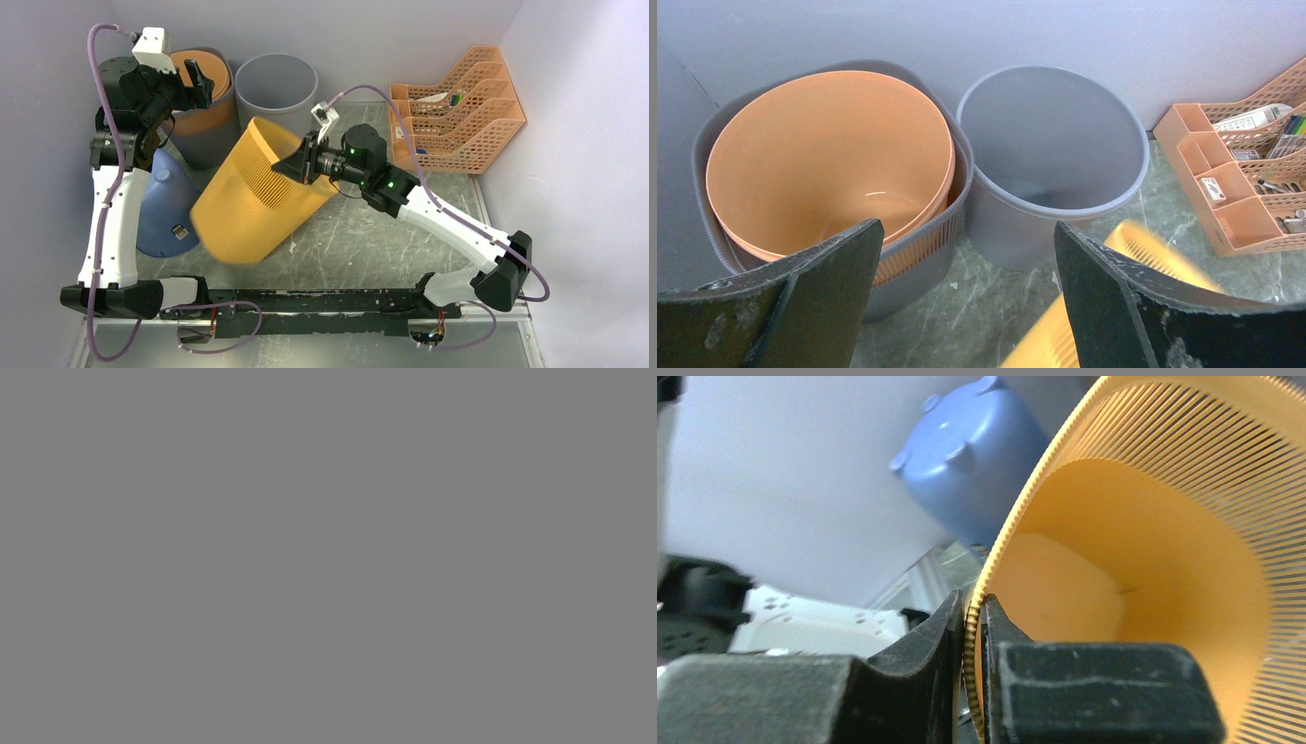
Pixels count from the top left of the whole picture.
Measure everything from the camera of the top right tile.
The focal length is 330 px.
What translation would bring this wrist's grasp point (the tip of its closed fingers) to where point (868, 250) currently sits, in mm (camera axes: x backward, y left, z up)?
(18, 39, -8)

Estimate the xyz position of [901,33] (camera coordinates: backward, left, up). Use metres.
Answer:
(-0.485, 0.118, 0.224)

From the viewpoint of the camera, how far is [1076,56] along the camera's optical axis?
1.892 feet

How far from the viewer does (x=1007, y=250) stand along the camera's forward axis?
1.590 feet

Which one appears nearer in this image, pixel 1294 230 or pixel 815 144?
pixel 815 144

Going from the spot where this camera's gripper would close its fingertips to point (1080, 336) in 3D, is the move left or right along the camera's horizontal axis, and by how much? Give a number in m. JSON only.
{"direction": "right", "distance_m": 0.040}

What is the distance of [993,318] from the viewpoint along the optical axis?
21.38 inches

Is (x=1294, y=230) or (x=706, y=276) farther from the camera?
(x=1294, y=230)

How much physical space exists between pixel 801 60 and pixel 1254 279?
2.876ft

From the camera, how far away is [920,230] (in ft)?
0.971

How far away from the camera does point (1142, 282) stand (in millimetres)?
80

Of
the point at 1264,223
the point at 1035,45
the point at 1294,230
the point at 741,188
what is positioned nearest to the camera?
the point at 741,188

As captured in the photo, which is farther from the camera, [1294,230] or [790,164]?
[1294,230]

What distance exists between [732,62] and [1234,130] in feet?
3.114

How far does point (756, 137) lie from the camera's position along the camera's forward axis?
36.8cm

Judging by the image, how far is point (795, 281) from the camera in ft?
0.264

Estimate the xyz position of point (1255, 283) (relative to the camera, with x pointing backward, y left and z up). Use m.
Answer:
(-0.615, -0.518, -0.183)

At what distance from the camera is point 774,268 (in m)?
0.088

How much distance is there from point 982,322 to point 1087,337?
18.42 inches

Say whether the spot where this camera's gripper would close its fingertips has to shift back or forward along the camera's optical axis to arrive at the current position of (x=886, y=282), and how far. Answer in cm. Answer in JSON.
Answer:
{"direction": "forward", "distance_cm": 21.7}

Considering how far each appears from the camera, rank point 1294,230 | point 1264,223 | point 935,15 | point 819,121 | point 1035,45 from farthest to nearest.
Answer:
point 1294,230, point 1264,223, point 1035,45, point 935,15, point 819,121

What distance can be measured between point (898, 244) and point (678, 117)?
40.2cm

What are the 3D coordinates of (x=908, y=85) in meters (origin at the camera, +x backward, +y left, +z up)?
(-0.382, 0.083, 0.116)

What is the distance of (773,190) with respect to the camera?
0.410m

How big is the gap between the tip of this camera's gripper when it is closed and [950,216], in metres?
0.170

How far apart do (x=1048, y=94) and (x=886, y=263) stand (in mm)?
336

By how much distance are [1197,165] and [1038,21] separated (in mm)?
468
